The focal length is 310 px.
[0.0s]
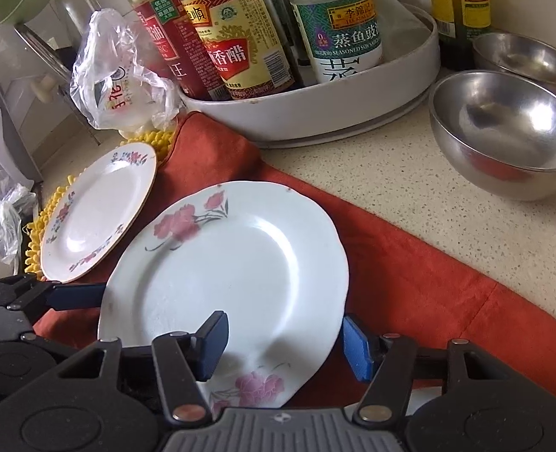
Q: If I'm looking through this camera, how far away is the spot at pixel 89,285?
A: 20.2 cm
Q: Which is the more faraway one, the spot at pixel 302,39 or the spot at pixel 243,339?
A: the spot at pixel 302,39
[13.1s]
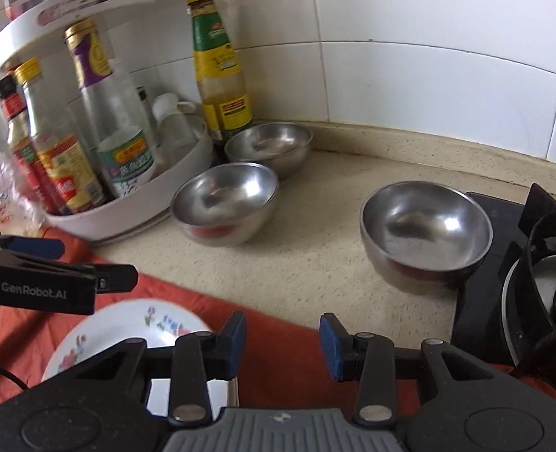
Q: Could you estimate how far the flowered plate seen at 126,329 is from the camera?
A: 23.6 cm
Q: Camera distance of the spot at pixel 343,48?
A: 37.1 cm
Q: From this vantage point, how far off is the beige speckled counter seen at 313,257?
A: 30.8 cm
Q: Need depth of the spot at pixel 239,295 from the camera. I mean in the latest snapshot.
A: 28.5 cm
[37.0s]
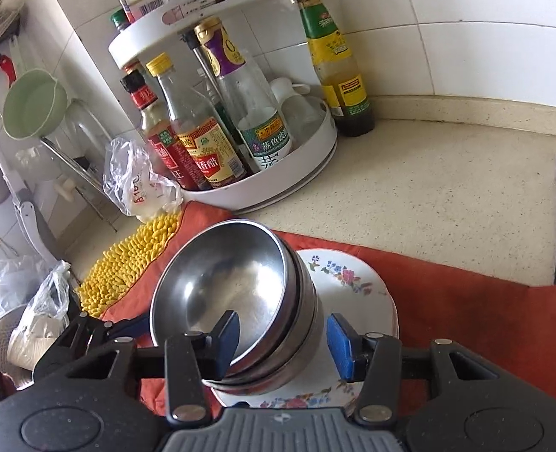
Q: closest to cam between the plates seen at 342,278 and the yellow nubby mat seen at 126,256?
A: the plates
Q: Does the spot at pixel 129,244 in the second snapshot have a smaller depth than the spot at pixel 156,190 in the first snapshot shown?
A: no
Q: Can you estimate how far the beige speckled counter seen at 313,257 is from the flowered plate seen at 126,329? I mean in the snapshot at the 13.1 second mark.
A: 18.7 cm
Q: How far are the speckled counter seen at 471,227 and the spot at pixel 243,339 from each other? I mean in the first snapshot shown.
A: 15.6 cm
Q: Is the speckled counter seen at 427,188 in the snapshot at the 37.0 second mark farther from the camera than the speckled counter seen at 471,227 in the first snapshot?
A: yes
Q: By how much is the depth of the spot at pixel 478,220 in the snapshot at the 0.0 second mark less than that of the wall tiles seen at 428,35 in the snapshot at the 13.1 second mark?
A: 13.2 cm
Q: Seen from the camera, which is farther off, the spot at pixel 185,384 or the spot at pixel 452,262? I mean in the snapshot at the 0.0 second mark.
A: the spot at pixel 452,262
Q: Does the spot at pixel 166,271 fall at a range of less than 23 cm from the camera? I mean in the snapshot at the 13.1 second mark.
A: no
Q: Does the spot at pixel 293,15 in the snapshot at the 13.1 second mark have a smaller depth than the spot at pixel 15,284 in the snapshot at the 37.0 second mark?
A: yes
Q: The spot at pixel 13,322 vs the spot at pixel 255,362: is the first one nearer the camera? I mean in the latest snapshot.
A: no
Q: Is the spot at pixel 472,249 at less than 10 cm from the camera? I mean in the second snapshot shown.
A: no
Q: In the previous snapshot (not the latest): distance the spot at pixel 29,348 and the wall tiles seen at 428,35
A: 59.8 cm
